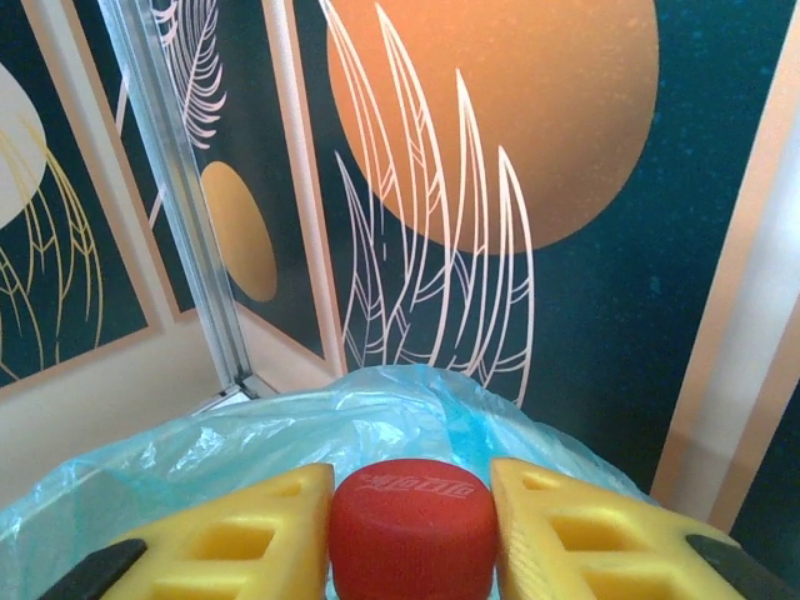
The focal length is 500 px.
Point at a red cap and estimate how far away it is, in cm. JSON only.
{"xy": [413, 536], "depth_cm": 7.4}
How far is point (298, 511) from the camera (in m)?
0.071
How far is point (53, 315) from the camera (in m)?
0.578
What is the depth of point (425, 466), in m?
0.091
